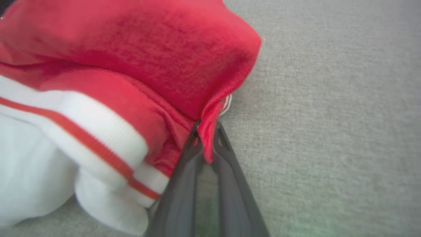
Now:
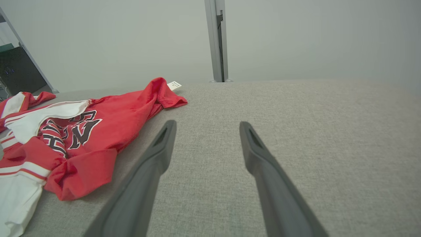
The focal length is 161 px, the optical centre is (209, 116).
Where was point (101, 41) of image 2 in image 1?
out of view
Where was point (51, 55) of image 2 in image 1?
out of view
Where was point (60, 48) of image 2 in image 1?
out of view
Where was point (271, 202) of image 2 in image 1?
on the gripper
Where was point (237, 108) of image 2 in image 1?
[306, 31]
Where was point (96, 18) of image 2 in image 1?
out of view
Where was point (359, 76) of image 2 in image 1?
out of view
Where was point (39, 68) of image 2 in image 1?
out of view
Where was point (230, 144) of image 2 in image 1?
[306, 102]
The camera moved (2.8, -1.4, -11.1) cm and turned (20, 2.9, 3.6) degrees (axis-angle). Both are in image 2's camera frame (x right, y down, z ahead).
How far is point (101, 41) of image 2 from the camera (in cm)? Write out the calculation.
Same point in image 1: out of view, so can't triangulate
Depth by eye ~ 68.0 cm
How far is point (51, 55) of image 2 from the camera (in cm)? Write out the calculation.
Same point in image 1: out of view, so can't triangulate
Depth by eye ~ 77.0 cm
